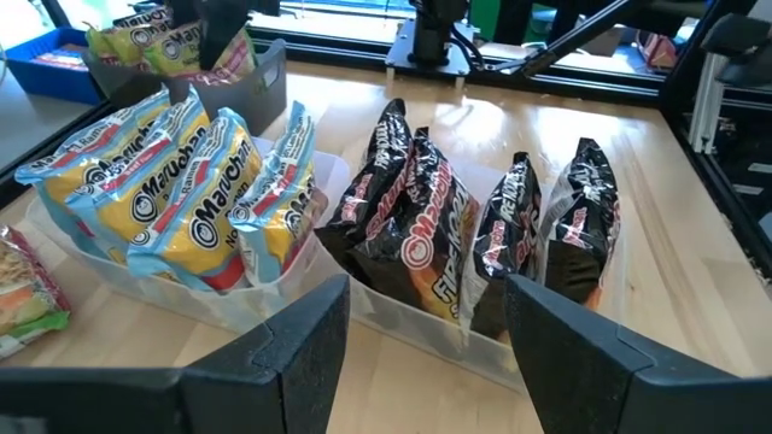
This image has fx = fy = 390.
**Question:** how far is the packet @ [186, 246] away from the gripper tips
Measure in millimetres.
**Answer:** The gap is 179 mm.

